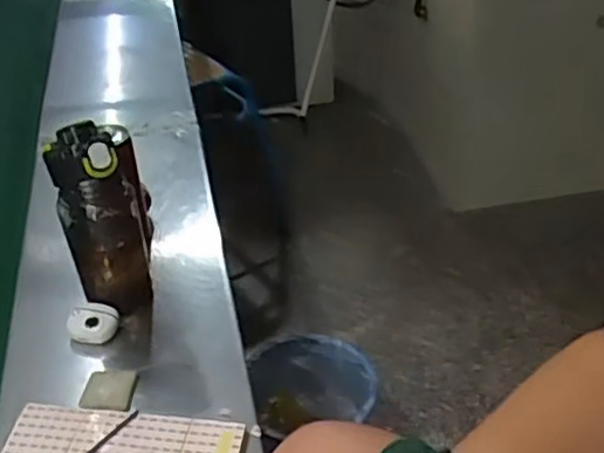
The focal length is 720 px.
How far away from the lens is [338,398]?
51.81 inches

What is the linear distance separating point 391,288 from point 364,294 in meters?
0.072

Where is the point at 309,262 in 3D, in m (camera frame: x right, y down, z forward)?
(0.021, 0.099, 1.964)

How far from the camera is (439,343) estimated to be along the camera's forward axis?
170.3 cm

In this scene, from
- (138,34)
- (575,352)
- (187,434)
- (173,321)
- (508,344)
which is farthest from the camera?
(508,344)

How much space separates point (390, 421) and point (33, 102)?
961 mm

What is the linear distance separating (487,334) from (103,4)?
1.309 m

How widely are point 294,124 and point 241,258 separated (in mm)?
705

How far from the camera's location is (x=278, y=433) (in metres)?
1.250

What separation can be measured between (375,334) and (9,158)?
3.245 ft

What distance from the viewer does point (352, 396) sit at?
1319 millimetres

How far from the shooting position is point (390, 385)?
159.5cm

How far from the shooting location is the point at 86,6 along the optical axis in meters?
1.957

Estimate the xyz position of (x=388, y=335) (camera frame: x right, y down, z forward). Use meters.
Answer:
(0.209, 0.265, 1.750)

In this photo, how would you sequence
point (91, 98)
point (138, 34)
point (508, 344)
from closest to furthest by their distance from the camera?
point (138, 34), point (508, 344), point (91, 98)

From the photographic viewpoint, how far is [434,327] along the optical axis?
175.7cm

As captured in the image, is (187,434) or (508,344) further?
(508,344)

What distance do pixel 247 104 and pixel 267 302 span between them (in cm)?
50.8

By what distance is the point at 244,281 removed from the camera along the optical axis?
5.941ft

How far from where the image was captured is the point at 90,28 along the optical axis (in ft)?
6.589

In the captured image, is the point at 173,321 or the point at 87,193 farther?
the point at 173,321

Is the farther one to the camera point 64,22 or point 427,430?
point 64,22

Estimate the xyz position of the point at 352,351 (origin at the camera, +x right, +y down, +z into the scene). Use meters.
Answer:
(0.099, 0.243, 1.396)
